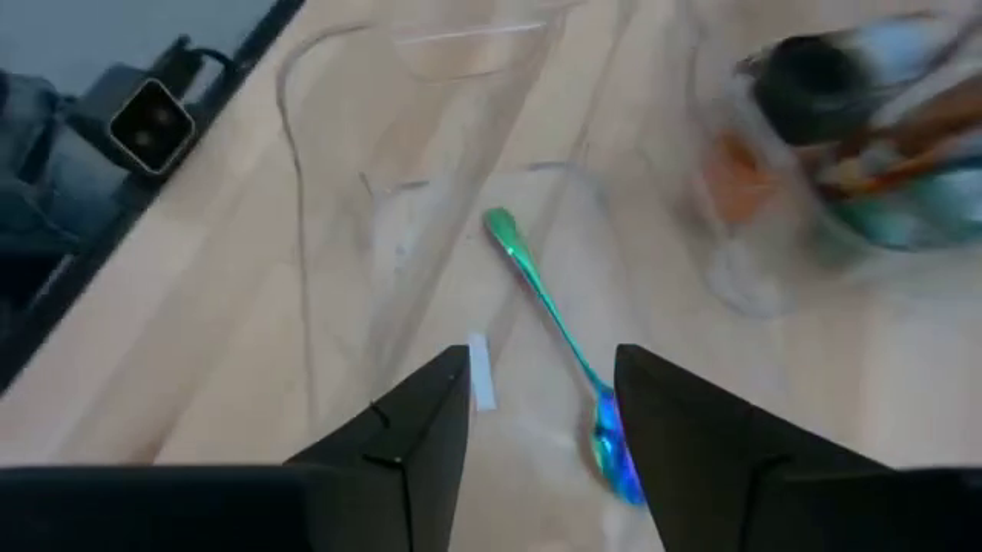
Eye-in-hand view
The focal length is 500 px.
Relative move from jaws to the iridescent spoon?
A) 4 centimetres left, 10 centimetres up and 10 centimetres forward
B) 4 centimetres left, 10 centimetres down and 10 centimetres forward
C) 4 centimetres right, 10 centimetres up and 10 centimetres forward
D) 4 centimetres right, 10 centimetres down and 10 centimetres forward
D

